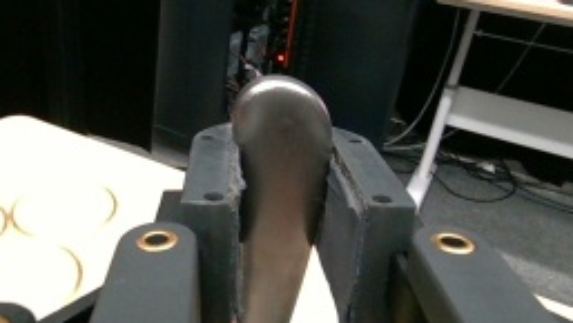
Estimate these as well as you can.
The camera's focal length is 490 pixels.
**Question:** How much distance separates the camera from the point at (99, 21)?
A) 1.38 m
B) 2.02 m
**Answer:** A

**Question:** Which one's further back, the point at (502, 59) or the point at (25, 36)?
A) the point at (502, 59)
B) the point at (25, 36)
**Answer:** A

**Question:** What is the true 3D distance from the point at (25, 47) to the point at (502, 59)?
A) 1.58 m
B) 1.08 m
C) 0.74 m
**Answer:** A

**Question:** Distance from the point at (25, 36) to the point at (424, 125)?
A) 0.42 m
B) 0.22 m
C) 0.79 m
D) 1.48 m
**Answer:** D

